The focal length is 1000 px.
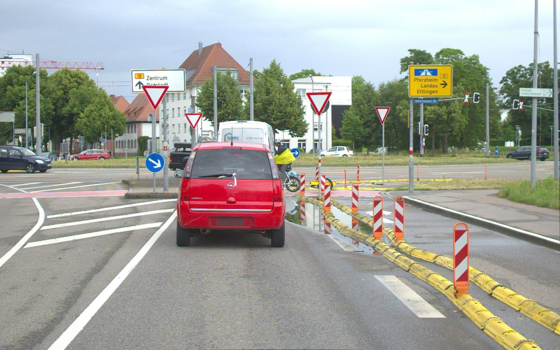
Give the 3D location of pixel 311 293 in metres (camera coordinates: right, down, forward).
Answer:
(0.34, 1.27, 10.46)

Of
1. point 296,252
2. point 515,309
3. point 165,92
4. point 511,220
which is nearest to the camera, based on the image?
point 515,309

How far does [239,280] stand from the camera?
11.4 m

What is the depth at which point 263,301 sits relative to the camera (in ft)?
32.1

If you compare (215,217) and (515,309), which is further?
(215,217)

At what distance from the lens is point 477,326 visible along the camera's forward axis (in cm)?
874

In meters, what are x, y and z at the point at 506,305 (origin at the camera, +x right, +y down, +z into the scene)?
(2.08, 1.21, 9.08)

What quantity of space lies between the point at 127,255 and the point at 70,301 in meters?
4.12

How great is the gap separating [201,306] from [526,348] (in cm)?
343

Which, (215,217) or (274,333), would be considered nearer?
(274,333)

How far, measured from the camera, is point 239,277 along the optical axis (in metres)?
11.6

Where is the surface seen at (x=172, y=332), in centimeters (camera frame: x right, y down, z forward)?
(-86, 131, 817)

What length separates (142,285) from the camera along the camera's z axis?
35.5 ft

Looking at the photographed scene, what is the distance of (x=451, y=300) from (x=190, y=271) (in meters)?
3.63

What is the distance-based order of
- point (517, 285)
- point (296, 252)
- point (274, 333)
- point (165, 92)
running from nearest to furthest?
point (274, 333) → point (517, 285) → point (296, 252) → point (165, 92)

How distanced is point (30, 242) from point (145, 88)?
1796 centimetres

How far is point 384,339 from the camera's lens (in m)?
7.99

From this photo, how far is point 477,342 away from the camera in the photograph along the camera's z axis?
788cm

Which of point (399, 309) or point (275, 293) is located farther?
point (275, 293)

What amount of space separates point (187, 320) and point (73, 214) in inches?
598

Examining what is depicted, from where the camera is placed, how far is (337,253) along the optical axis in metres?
14.5

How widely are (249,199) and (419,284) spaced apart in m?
4.25

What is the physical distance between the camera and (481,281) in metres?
11.3
